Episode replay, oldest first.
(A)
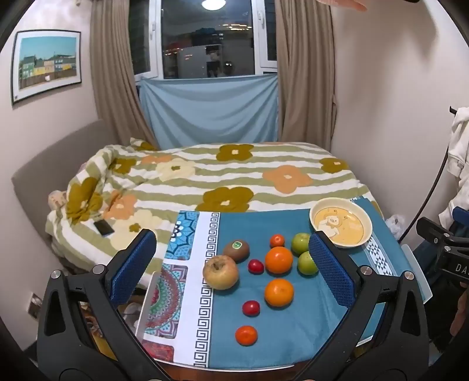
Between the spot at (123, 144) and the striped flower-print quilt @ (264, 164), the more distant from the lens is the spot at (123, 144).
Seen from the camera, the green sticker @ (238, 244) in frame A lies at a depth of 39cm.
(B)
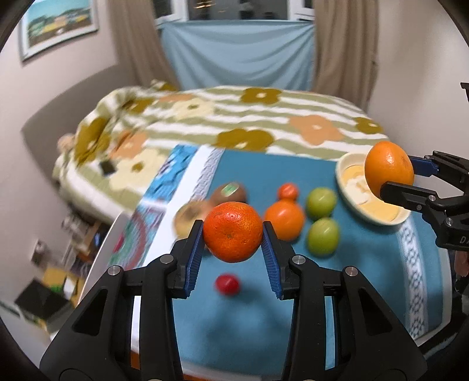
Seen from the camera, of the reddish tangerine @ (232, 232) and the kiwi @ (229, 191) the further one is the kiwi.
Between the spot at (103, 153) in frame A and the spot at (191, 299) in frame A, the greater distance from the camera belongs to the spot at (103, 153) in frame A.
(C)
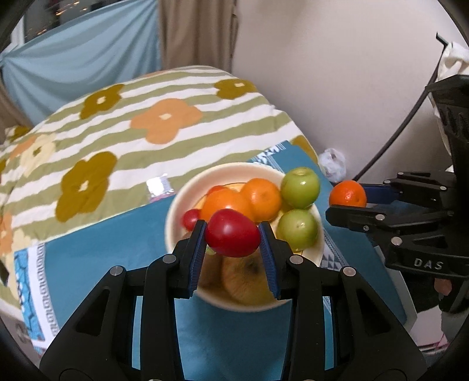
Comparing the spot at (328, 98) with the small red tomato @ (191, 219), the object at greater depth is the spot at (328, 98).
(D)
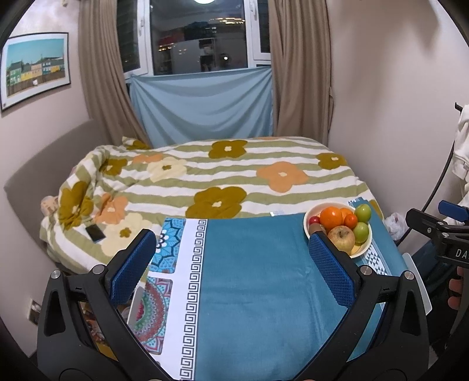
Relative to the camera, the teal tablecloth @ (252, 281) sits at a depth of 34cm.
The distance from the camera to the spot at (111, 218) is 76cm.
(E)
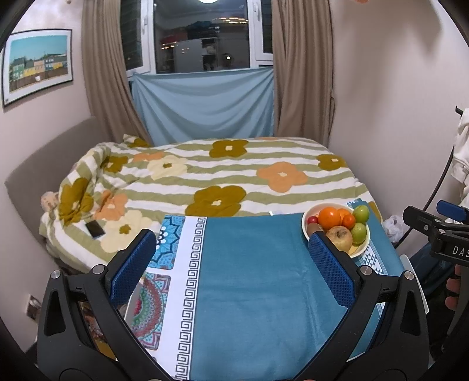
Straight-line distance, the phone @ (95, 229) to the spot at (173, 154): 74cm.
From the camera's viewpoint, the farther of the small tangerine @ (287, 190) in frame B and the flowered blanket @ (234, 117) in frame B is the flowered blanket.
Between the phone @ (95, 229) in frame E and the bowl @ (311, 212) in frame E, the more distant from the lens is the phone.
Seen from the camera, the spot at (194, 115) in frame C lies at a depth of 68cm.
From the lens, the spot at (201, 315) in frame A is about 27cm away.
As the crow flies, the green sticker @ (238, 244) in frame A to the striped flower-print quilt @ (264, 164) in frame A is 83cm.
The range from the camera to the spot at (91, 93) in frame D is 112cm.
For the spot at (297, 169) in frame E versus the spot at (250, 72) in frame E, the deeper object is the spot at (250, 72) in frame E.
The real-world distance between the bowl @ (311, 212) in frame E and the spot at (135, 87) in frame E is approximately 170cm.
